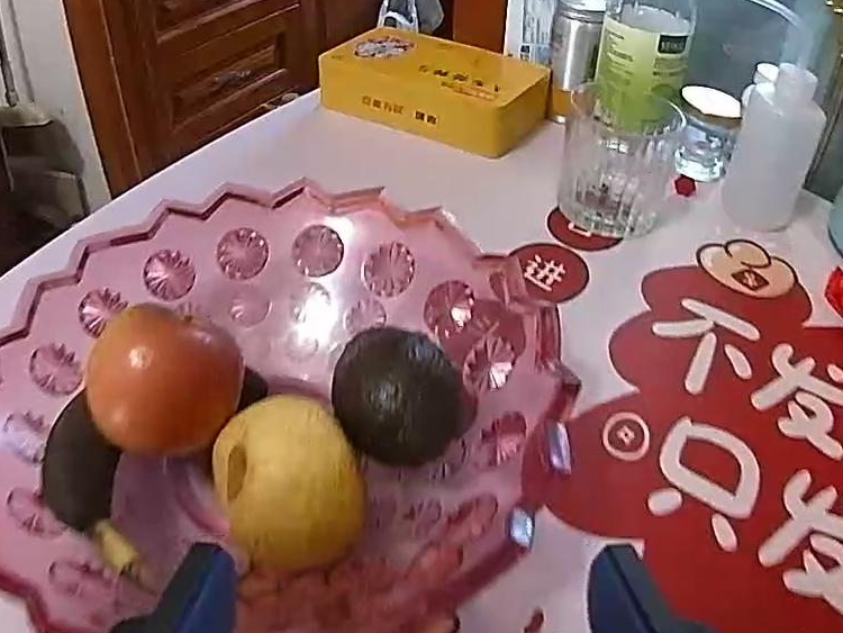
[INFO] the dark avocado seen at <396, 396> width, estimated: 5.7 cm.
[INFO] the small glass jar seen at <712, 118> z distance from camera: 47.7 cm.
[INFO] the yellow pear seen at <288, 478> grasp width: 5.6 cm.
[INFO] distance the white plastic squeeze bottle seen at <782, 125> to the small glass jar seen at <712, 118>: 6.9 cm.
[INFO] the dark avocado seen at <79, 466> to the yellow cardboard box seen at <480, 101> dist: 39.2 cm.
